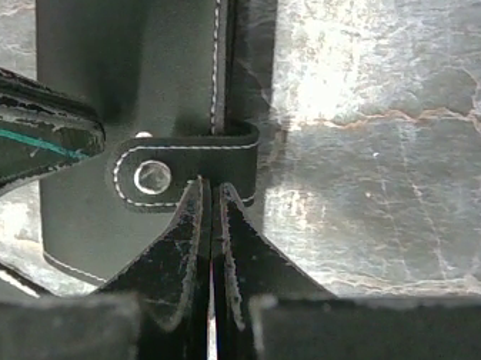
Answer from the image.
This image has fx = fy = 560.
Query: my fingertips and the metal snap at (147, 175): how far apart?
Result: Around 0.7 inches.
